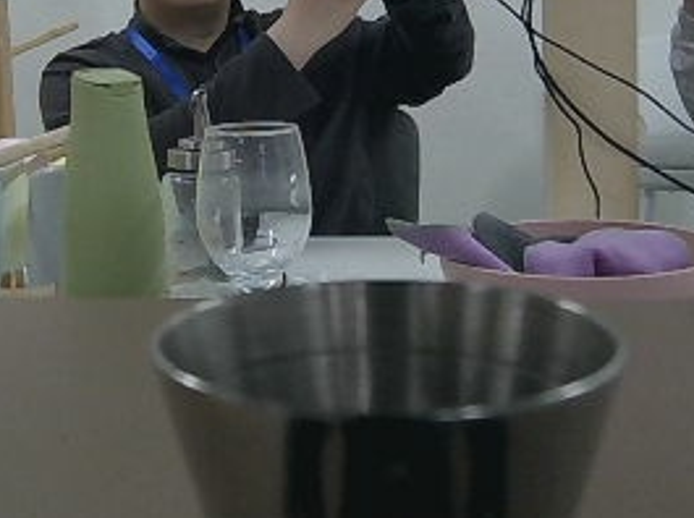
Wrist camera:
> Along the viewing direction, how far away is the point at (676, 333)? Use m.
I'd say 0.628 m.
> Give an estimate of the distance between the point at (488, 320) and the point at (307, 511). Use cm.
Roughly 5.8 cm.
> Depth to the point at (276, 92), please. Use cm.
127.2 cm.
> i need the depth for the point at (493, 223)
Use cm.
I'd say 88.9 cm.
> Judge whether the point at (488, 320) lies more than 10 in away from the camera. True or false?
false
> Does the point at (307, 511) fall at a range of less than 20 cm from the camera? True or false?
true
